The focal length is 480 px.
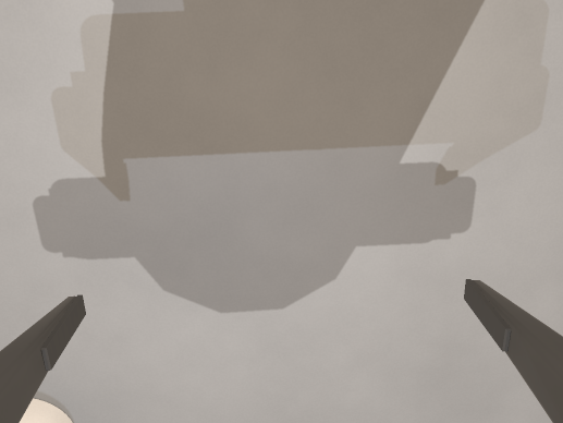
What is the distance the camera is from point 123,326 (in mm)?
190

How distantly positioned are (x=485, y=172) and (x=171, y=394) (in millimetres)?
152

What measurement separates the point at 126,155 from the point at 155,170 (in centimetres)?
1.1

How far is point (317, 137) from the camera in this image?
0.537 ft

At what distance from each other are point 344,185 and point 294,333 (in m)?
0.065

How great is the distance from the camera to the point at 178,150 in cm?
16.3

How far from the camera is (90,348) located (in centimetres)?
19.3

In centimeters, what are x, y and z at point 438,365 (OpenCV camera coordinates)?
(6.6, 6.5, 20.6)

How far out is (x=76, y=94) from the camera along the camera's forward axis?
15.3 centimetres

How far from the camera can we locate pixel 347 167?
0.552 feet

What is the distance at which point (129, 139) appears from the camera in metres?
0.160

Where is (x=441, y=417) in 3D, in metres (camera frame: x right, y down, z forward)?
(0.071, 0.091, 0.217)

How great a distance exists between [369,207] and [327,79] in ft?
0.160

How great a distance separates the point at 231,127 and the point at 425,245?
85 millimetres

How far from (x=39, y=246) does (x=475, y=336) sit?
17.3cm

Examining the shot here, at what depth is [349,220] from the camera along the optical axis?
0.177 meters

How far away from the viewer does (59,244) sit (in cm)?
17.4

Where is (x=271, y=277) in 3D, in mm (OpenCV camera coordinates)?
(-4, 25, 184)
